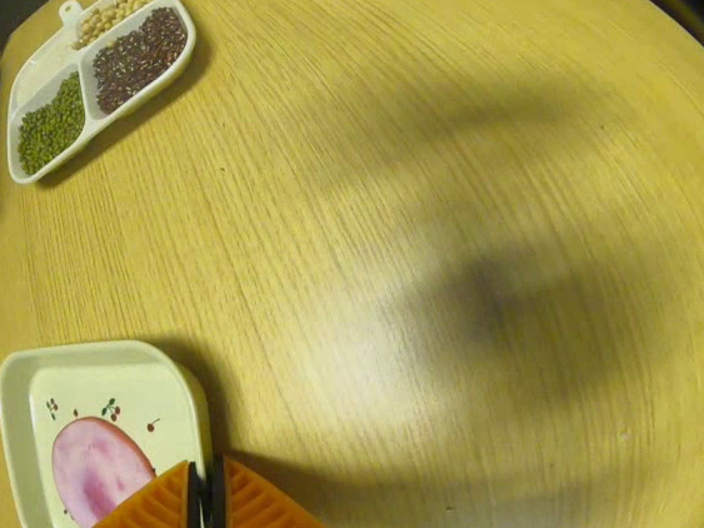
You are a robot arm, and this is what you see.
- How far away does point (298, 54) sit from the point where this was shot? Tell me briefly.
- The camera is separated from point (298, 54) by 0.163 m.
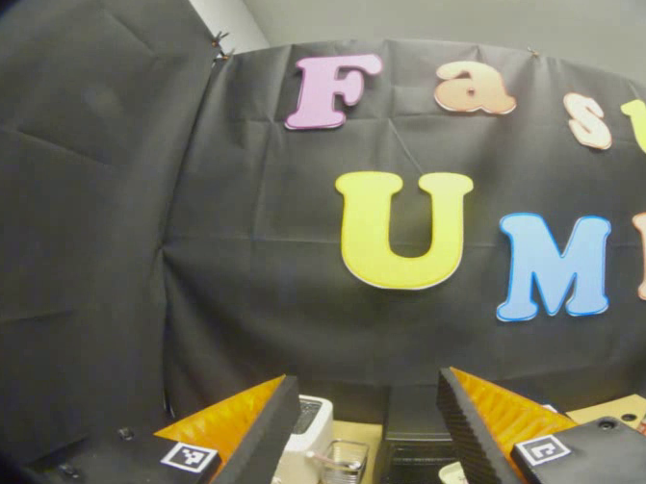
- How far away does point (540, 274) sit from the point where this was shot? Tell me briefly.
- The camera is separated from point (540, 274) by 0.631 m.
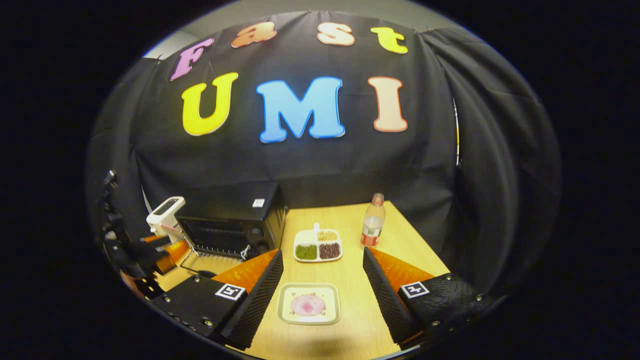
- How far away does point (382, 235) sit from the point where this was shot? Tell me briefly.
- The camera is separated from point (382, 235) by 0.533 m.
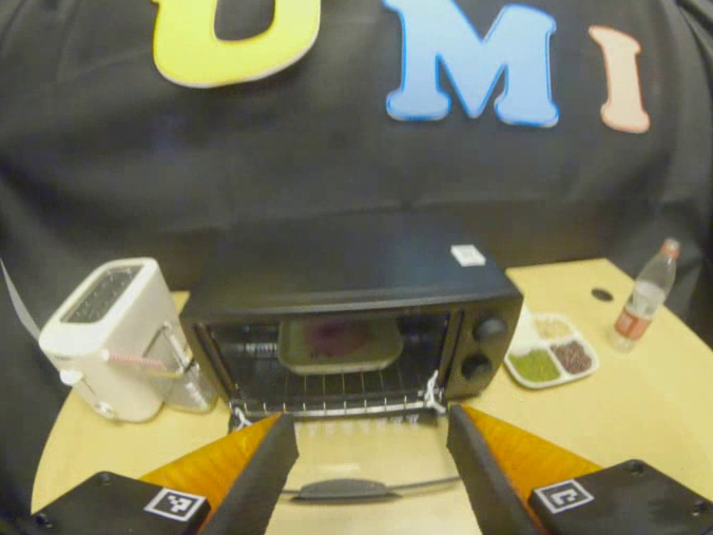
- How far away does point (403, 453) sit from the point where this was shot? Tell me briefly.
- The camera is separated from point (403, 453) by 0.321 m.
